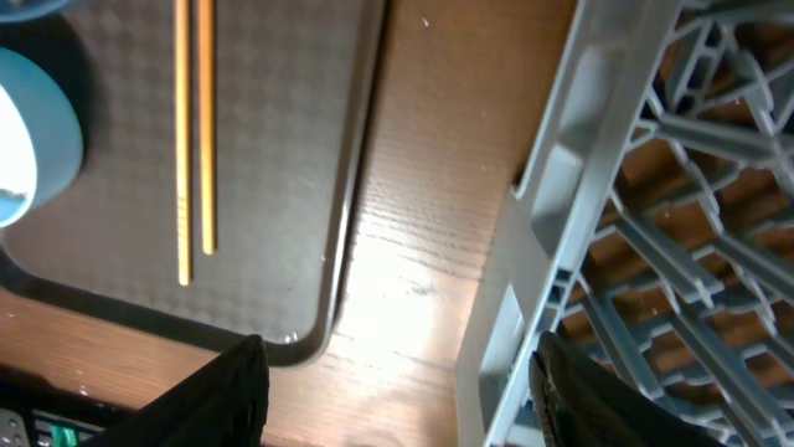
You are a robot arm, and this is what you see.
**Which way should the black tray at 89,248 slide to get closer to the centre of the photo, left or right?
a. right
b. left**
a. right

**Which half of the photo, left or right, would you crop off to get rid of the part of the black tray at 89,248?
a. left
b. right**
a. left

